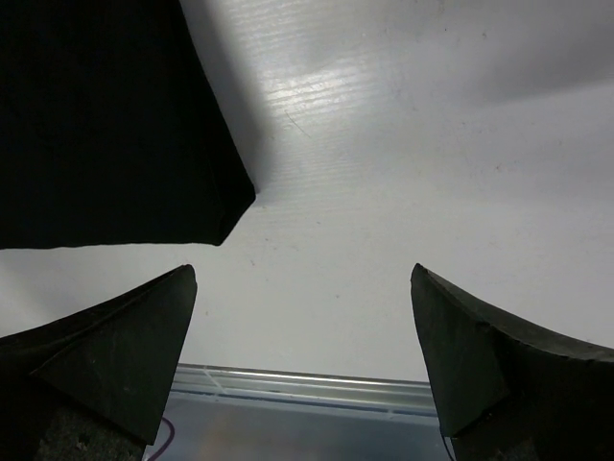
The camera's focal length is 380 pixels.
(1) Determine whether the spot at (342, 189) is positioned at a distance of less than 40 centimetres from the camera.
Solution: yes
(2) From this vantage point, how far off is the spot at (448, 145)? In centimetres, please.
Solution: From where the picture was taken, the spot at (448, 145) is about 20.2 centimetres away.
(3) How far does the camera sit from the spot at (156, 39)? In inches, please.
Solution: The distance from the camera to the spot at (156, 39) is 7.5 inches.
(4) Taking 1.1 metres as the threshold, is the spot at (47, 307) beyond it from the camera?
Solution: no
